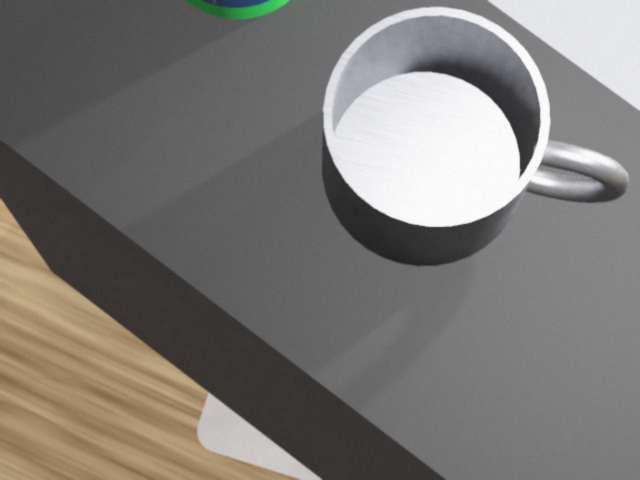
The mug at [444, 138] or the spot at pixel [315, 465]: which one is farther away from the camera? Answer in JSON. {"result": "spot at pixel [315, 465]"}
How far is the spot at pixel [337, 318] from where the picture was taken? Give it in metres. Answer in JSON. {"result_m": 0.788}
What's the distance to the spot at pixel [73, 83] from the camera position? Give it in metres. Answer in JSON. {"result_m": 0.807}
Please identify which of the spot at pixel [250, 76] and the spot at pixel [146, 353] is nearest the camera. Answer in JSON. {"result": "spot at pixel [250, 76]"}
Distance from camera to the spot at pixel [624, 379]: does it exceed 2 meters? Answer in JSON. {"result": false}
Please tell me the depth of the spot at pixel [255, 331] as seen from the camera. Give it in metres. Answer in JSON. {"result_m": 0.787}
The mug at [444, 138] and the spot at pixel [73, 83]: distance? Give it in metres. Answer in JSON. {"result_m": 0.155}
